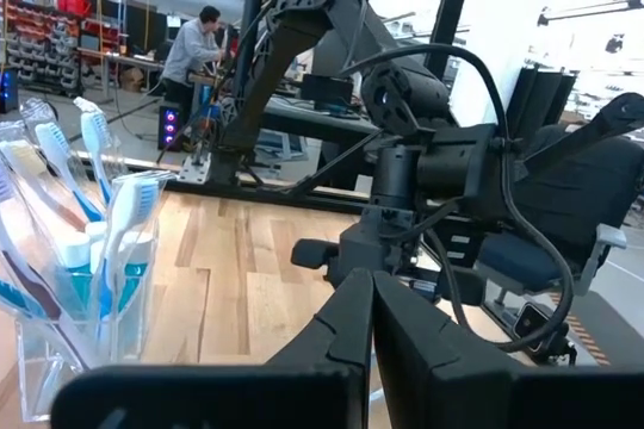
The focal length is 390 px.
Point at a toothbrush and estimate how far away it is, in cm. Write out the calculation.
Position in the image: (50, 136)
Endpoints: (44, 124), (92, 220)
Apparent size = sqrt((92 - 44)**2 + (220 - 124)**2) = 107 px
Actual size ~ 7.4 cm
Distance = focal length * actual size / apparent size = 390 * 7.4 / 107 = 27.0 cm
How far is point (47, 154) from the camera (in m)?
0.26
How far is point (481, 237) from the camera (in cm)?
76.1
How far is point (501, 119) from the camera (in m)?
0.30
